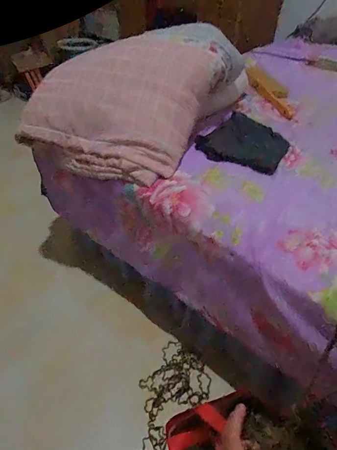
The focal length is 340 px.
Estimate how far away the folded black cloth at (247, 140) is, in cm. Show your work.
Edge pixels: (197, 136), (272, 174)
Actual size ≈ 21.4 cm
Size in the image = √((272 - 197)² + (174 - 136)²) = 84 px
Depth = focal length · actual size / size in the image = 340 · 21.4 / 84 = 86.6 cm
